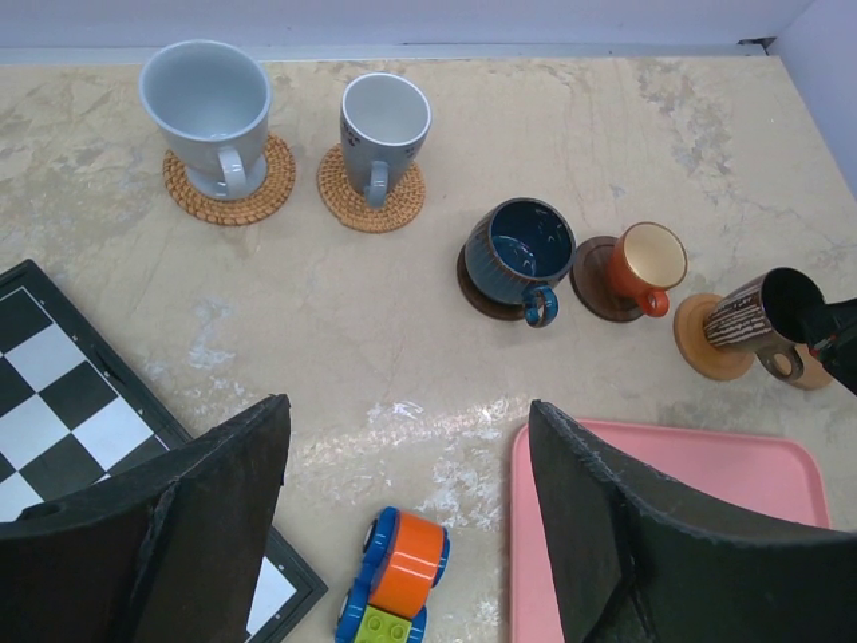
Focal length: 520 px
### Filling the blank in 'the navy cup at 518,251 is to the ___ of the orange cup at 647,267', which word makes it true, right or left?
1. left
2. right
1

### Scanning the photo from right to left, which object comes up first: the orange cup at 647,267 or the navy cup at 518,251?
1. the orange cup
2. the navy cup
1

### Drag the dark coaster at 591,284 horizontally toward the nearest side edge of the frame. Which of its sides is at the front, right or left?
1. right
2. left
1

